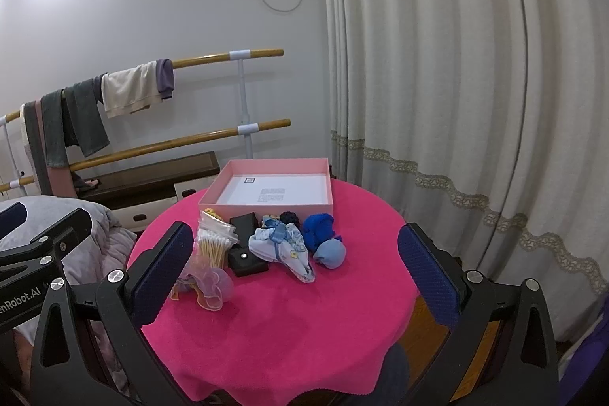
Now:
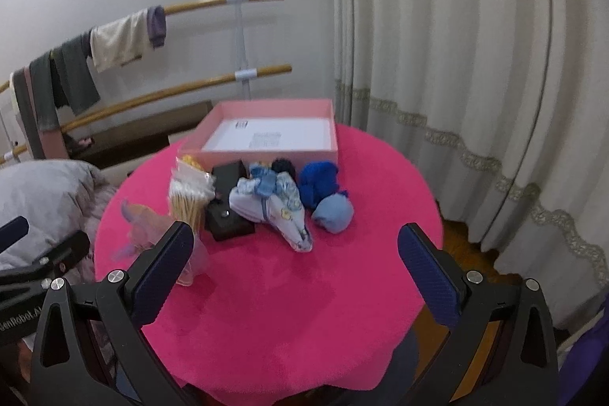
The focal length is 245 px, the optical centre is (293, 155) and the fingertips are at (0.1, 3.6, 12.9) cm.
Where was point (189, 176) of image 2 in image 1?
[213, 226]
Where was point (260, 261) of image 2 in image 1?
[273, 291]
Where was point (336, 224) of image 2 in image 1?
[332, 262]
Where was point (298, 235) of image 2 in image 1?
[304, 269]
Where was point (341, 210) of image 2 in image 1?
[336, 251]
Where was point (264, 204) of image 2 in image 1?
[276, 248]
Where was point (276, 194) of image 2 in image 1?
[286, 240]
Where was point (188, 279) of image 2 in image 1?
[218, 305]
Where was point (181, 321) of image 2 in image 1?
[211, 338]
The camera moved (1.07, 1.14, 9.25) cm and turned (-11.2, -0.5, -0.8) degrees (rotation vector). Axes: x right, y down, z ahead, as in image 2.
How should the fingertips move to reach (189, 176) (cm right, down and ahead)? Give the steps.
In image 1: (213, 226)
Lens distortion: small
With the camera's turn undone = (213, 226) rotated by (11.2, 0.5, 0.8) degrees = (218, 175)
Shift in x = 218 - 189 = 29 px
Pixels from centre = 218 - 293 = -75 px
Depth = (focal length × move right - pixels from centre × move ahead) / shift = (245 × 1.07 - (-75) × 9.25) / 29 = (262.15 - (-693.75)) / 29 = 955.9 / 29 = 33.0 cm
Right of the camera ≈ -15.1 cm
Down from the camera ≈ 3.0 cm
From the fingertips = (right, down, depth) - fingertips = (-15.1, 3.0, 33.0) - (0.1, 3.6, 12.9) = (-15.2, -0.6, 20.1) cm
Is that point where the fingertips would close? no
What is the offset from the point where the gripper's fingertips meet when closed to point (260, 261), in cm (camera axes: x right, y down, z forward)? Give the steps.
In image 1: (273, 291)
Lens distortion: too large to triangulate
Depth ≈ 27.3 cm
Right of the camera ≈ -4.0 cm
Down from the camera ≈ 12.7 cm
From the fingertips = (right, down, depth) - fingertips = (-4.0, 12.7, 27.3) - (0.1, 3.6, 12.9) = (-4.1, 9.1, 14.4) cm
Is that point where the fingertips would close? no
